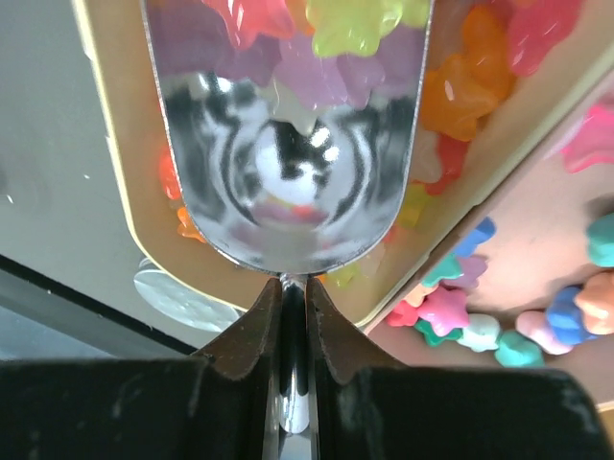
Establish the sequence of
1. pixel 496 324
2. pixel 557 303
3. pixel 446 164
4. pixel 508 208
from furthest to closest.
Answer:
pixel 496 324 > pixel 557 303 > pixel 508 208 > pixel 446 164

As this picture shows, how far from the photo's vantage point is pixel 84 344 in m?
0.479

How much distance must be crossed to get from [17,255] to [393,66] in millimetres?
373

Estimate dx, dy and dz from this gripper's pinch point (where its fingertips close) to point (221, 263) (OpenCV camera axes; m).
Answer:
(-0.038, -0.006, 0.032)

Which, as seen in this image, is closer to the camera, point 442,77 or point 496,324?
point 442,77

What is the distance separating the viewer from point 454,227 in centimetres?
9.9

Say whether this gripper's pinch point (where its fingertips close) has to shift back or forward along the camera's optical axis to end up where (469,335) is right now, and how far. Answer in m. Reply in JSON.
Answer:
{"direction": "forward", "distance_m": 0.037}

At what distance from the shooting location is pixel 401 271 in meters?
0.123

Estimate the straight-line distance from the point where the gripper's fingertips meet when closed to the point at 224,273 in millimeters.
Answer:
48

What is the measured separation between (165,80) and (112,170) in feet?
0.435

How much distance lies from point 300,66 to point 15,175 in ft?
0.737

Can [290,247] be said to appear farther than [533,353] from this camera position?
No

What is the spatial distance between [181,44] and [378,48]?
0.042 metres

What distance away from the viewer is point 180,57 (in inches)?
3.19

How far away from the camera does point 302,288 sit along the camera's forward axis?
4.93 inches

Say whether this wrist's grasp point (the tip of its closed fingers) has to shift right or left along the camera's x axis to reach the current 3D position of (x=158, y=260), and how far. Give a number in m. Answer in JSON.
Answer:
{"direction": "left", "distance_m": 0.062}

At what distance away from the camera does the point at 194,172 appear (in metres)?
0.095

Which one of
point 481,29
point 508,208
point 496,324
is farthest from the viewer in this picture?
point 496,324

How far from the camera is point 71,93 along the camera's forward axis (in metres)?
0.161

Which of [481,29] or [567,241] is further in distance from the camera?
[567,241]

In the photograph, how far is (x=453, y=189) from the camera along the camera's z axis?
10.0 centimetres

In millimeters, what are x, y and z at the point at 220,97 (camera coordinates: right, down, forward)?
(-20, -32, 88)

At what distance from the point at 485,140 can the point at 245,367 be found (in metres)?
0.074

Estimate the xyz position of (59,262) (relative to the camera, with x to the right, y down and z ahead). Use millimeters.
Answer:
(-208, 24, 312)

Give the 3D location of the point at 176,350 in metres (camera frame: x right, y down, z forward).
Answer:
(-0.143, 0.128, 0.409)

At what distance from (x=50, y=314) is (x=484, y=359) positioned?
0.449 meters

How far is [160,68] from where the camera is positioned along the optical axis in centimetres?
8.1
